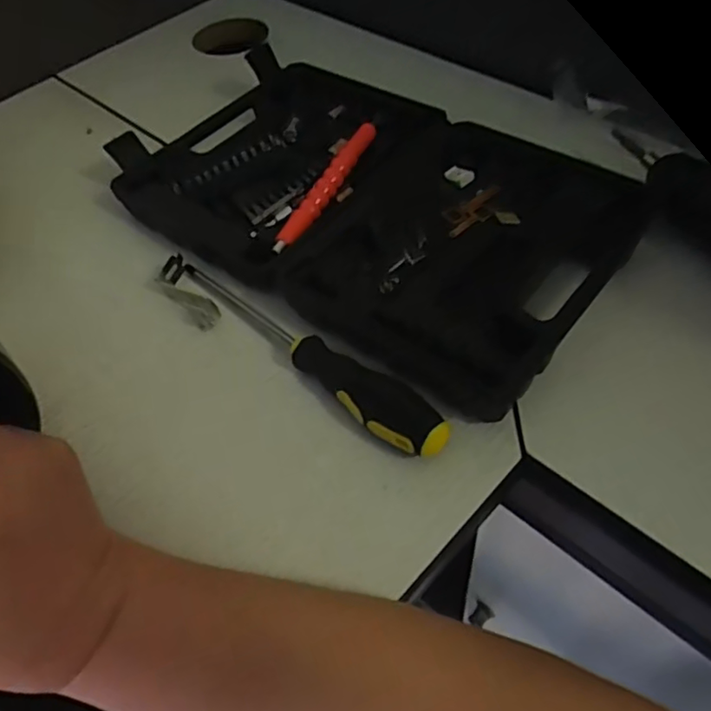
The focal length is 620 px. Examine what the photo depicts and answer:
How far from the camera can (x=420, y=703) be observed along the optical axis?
223 millimetres

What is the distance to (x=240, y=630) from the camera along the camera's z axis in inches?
8.70

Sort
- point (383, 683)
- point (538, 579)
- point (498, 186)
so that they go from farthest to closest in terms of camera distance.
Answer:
point (538, 579) → point (498, 186) → point (383, 683)

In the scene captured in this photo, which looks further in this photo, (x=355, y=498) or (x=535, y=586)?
(x=535, y=586)

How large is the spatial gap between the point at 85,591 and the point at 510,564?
40.8cm

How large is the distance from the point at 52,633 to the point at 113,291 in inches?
10.87

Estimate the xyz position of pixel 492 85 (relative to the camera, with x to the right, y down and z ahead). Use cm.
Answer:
(12.2, -24.1, 55.5)

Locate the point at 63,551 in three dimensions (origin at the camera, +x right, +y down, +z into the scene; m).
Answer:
(-0.096, 0.064, 0.204)

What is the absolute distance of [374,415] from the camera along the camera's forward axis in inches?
12.95

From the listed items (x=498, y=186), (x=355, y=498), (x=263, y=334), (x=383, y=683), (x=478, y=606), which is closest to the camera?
(x=383, y=683)

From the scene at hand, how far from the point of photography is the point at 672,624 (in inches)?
15.57

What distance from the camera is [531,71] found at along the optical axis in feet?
1.690

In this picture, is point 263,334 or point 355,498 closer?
point 355,498

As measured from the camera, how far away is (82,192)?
518mm

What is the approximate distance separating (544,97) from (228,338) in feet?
1.124

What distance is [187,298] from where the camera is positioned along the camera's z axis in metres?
0.419

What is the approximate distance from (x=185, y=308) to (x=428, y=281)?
16.4 cm

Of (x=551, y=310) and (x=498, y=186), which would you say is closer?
(x=551, y=310)

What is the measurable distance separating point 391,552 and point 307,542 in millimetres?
42

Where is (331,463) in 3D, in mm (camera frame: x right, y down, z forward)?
(-13, 57, 331)

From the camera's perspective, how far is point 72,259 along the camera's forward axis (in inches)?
17.98

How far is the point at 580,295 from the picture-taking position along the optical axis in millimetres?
363

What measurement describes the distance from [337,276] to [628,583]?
27.4cm
